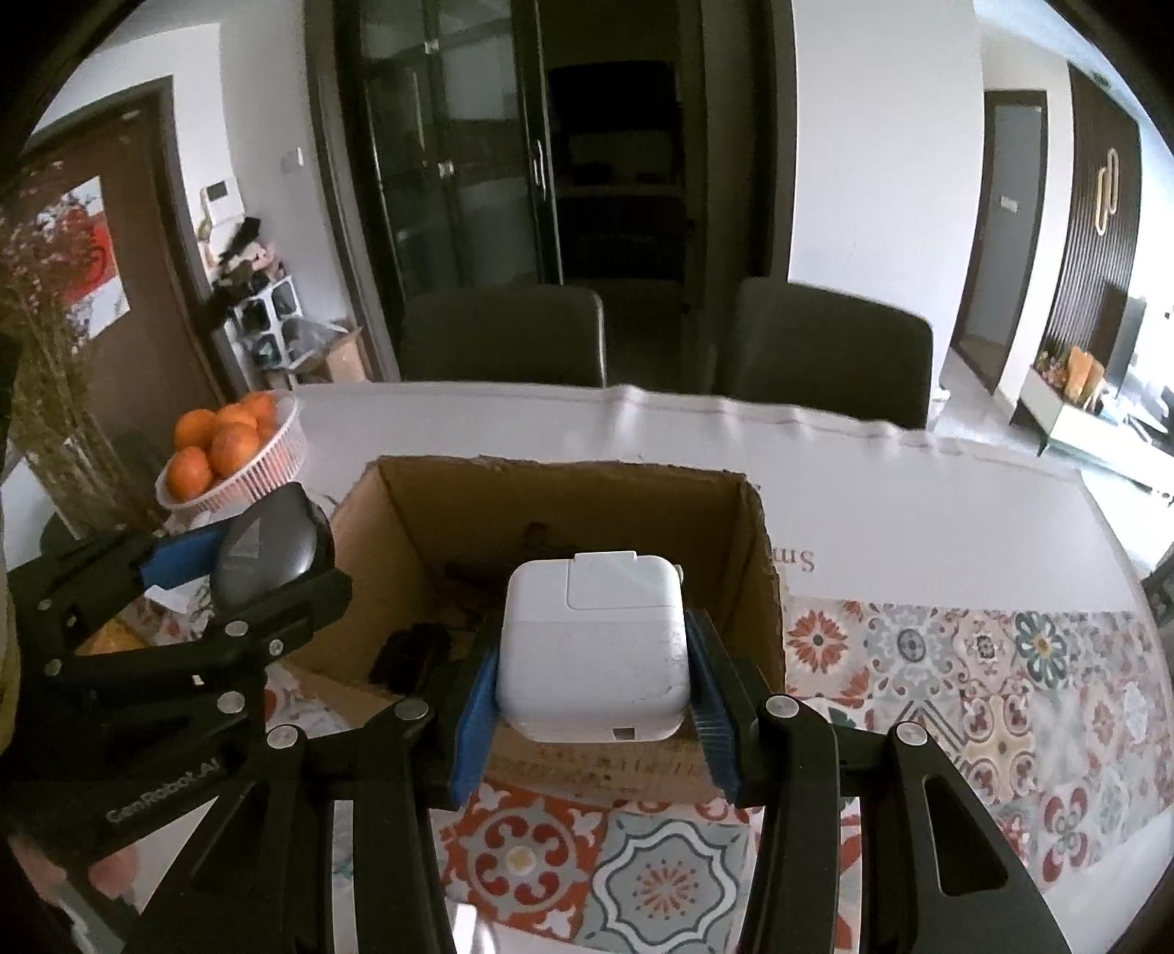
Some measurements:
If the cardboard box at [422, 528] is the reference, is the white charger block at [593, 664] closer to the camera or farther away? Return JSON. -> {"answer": "closer"}
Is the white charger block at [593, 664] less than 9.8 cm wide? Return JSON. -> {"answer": true}
